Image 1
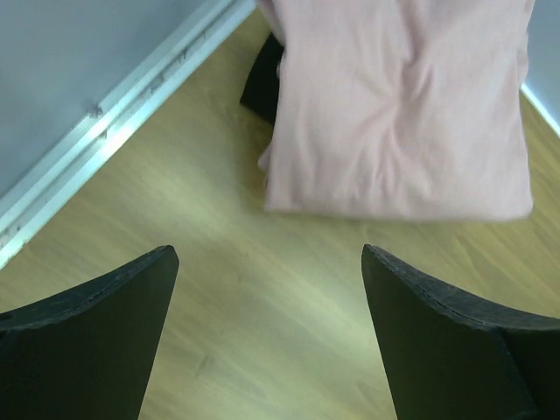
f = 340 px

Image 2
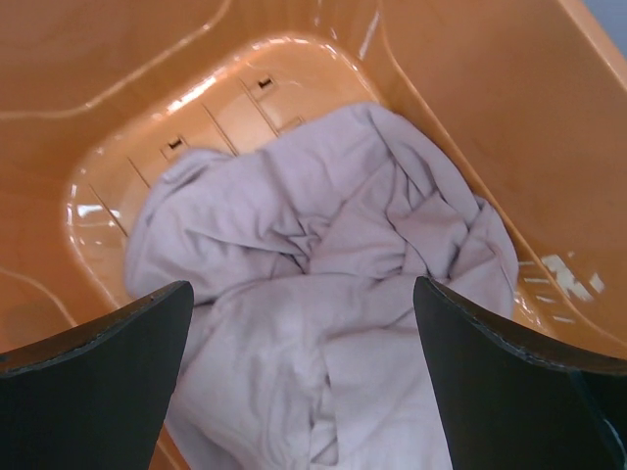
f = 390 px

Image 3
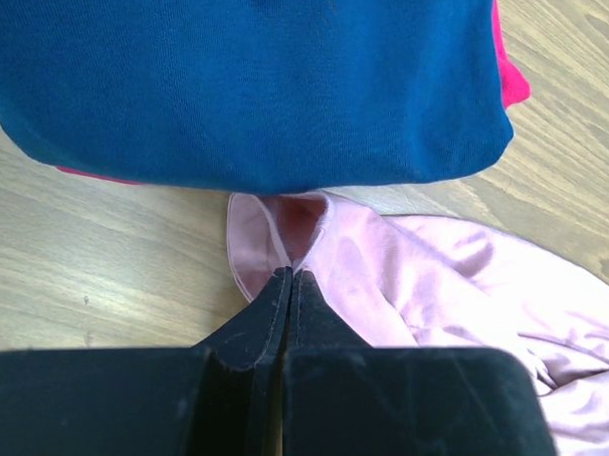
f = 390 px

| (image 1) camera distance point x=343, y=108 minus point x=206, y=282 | -0.086 m. |
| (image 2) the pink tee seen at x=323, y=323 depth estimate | 0.228 m. |
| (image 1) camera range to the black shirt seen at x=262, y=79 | 0.335 m. |
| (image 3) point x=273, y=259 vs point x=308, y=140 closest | Point x=308, y=140. |
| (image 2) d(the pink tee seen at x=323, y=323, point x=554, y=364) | 0.167 m. |
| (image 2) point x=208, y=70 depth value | 0.274 m. |
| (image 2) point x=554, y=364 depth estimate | 0.067 m. |
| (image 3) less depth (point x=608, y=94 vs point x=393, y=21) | Point x=393, y=21. |
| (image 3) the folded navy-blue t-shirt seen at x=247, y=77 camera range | 0.137 m. |
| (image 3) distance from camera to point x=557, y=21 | 0.308 m. |
